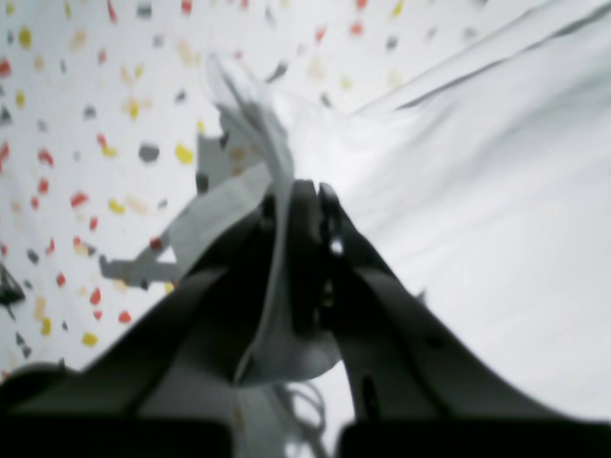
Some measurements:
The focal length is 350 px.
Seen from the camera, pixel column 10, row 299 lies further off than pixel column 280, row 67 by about 3.8 cm.
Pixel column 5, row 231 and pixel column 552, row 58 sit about 34.1 cm from each other.
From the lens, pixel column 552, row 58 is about 16.7 cm away.
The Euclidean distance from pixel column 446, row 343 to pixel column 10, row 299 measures 28.7 cm.
